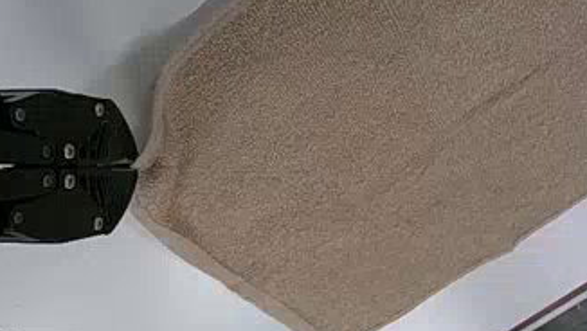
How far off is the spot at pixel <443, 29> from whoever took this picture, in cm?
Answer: roughly 24.9 cm
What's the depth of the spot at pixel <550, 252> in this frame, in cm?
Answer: roughly 43.1 cm
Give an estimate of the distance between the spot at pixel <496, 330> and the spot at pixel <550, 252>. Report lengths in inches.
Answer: roughly 5.0 in
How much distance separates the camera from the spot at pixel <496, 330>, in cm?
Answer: roughly 49.0 cm
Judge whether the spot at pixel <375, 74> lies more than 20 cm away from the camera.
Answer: yes
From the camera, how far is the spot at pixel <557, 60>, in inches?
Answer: roughly 11.3 in
